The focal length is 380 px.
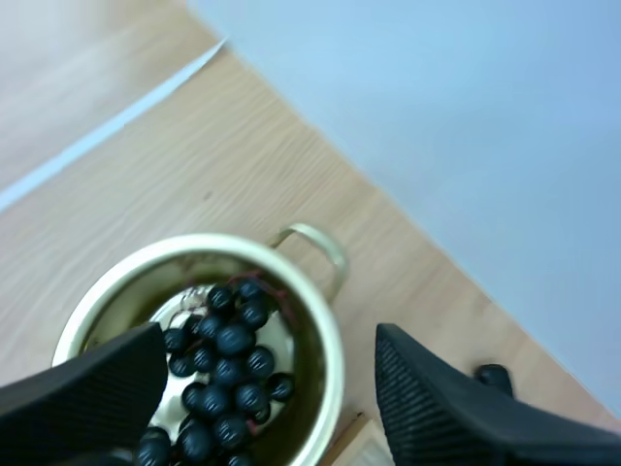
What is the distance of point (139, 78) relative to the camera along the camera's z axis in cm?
34.8

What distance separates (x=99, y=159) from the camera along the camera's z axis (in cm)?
32.2

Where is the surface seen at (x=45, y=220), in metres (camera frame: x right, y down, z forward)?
(-0.217, -0.013, 0.302)

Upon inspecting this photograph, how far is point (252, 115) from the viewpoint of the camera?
0.351 m

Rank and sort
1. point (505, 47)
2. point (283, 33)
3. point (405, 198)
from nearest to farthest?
point (505, 47)
point (283, 33)
point (405, 198)

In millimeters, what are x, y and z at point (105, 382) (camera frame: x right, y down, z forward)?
(-47, 33, 84)

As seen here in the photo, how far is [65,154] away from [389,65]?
276 millimetres

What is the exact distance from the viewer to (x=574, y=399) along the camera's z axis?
312 millimetres

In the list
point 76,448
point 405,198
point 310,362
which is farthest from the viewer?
point 405,198

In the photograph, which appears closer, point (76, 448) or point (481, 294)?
point (76, 448)

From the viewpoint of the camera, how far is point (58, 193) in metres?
0.310

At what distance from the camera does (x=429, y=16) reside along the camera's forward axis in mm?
188

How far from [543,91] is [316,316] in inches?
6.59

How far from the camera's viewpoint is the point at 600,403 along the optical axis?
0.314 meters

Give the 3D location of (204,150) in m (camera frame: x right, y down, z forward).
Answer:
(-0.097, -0.077, 0.335)

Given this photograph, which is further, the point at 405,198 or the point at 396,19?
the point at 405,198

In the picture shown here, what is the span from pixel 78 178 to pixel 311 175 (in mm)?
199

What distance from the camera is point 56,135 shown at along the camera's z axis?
1.060 ft

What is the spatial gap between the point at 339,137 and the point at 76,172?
0.228 meters

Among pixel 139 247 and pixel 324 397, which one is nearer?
pixel 324 397

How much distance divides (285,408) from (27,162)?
0.291 metres

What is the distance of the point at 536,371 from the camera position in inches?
12.39

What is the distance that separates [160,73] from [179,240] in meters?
0.202
